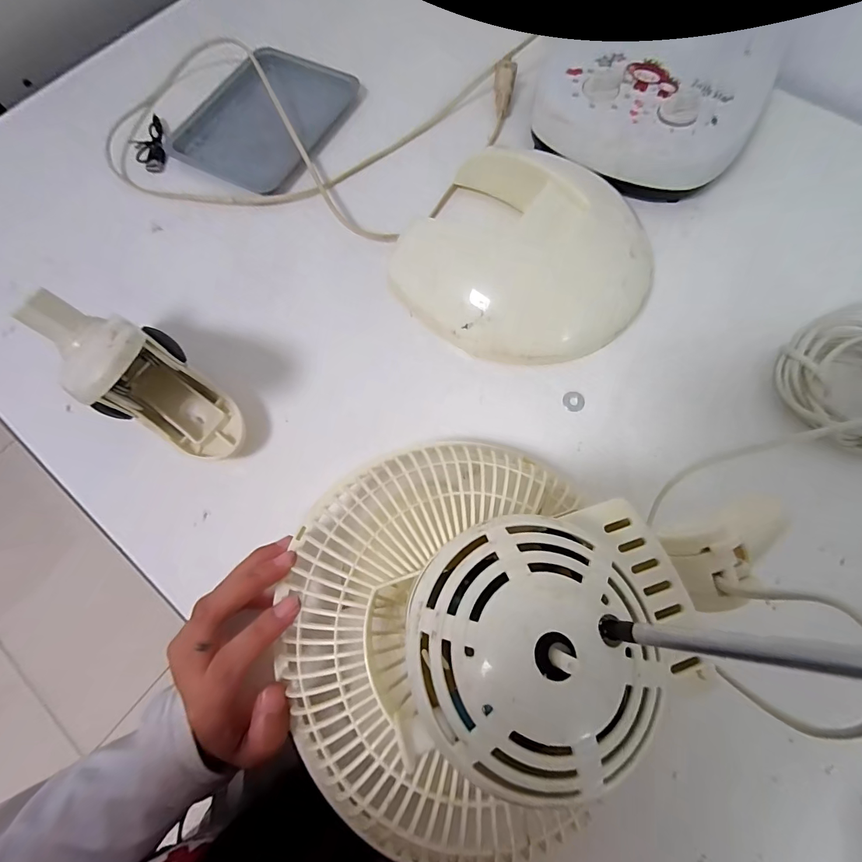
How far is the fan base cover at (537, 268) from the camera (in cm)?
30.4
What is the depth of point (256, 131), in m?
0.383
